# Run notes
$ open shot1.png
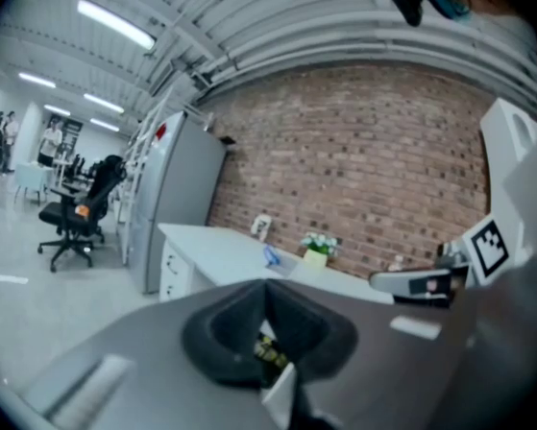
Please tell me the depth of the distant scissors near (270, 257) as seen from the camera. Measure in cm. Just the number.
49.0
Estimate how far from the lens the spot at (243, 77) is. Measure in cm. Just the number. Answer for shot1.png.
147.4
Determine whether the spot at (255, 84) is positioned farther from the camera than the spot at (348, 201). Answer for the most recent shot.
yes
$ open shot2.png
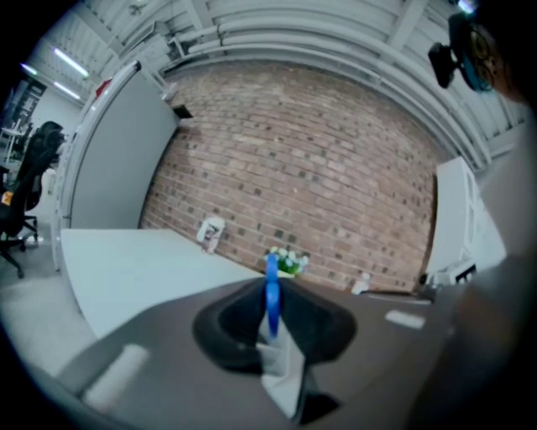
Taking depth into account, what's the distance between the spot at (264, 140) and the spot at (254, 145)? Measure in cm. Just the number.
7.0
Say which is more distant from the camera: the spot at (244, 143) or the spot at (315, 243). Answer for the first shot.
spot at (244, 143)
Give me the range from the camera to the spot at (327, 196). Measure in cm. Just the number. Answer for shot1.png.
87.0
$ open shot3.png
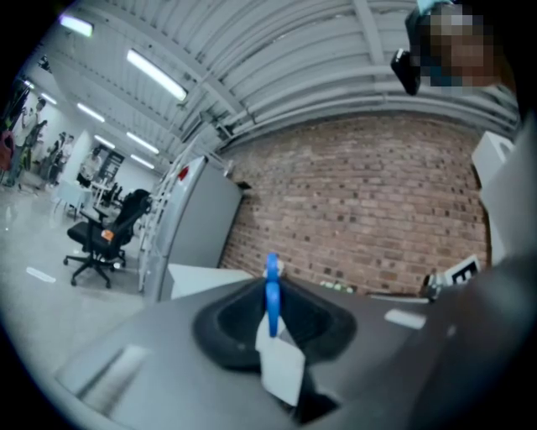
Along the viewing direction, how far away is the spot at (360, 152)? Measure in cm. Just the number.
81.6
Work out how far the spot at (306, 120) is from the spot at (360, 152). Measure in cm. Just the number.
86.0
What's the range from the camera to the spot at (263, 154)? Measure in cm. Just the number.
149.1
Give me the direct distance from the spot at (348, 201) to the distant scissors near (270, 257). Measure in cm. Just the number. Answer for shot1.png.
60.9
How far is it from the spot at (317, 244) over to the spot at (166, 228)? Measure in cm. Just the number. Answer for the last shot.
115.1
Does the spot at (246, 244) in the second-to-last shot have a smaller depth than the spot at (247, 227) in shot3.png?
yes
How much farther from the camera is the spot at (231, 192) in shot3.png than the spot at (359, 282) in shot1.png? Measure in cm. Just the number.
54.3
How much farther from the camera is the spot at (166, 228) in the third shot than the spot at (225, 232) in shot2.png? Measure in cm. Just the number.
18.5
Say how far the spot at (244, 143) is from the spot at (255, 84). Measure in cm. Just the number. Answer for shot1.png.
85.5
